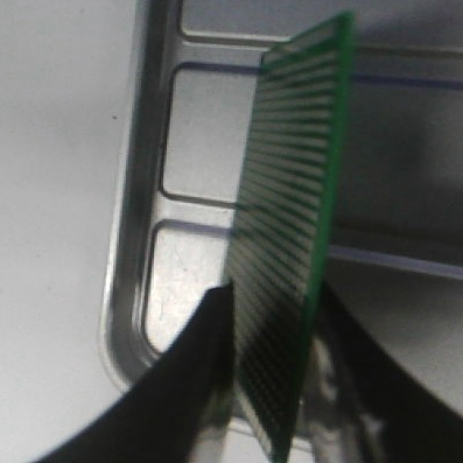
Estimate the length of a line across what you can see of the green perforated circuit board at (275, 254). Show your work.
True span ≈ 8.3 cm
Edge pixels: (247, 418), (316, 27)
Span in pixels = √((316 − 247)² + (418 − 27)²) = 397 px
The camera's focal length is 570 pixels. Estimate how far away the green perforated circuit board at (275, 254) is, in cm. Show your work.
Distance = focal length × true span ÷ span in pixels = 570 × 8.3 ÷ 397 = 11.9 cm
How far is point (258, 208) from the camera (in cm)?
13.3
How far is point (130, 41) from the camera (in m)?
0.170
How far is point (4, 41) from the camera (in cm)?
18.3
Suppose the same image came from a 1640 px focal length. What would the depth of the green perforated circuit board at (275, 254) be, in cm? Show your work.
Distance = focal length × true span ÷ span in pixels = 1640 × 8.3 ÷ 397 = 34.3 cm
